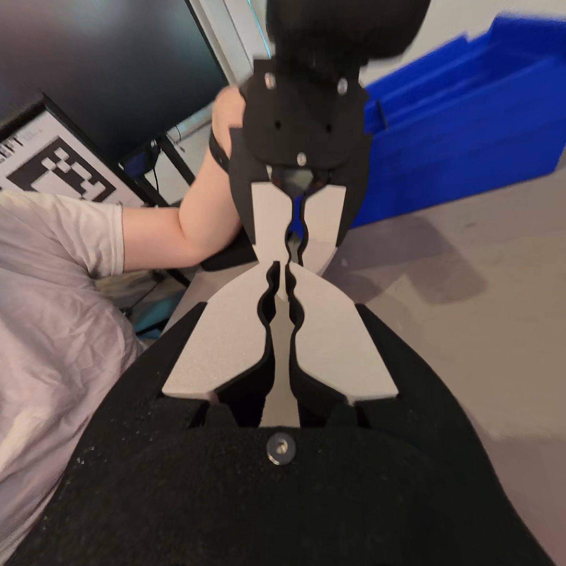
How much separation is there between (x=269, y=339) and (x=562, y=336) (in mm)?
192

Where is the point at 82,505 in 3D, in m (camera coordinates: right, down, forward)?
(-0.037, 0.041, 0.043)

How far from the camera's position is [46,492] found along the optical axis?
28.0 cm

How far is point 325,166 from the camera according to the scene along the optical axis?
0.149 m

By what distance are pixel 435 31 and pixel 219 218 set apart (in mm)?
2649

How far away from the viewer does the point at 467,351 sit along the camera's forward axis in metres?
0.166

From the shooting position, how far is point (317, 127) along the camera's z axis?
14.1 cm

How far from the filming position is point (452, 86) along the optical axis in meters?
0.331

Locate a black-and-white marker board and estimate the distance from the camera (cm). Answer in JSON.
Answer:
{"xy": [61, 171], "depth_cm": 59.2}

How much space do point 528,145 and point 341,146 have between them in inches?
7.75

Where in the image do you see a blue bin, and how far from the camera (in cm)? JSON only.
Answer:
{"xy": [459, 122], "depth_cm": 20.3}

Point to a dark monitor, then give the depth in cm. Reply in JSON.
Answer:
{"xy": [122, 76], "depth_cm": 129.0}

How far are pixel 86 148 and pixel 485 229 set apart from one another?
838 millimetres

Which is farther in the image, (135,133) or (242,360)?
(135,133)

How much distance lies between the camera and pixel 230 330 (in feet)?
0.267

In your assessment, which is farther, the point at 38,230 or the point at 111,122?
the point at 111,122

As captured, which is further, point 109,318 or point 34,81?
point 34,81

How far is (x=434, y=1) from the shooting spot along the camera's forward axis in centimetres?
171.0

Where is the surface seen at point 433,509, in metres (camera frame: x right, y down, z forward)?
(0.026, 0.039, 0.041)

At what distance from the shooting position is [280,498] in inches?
1.65
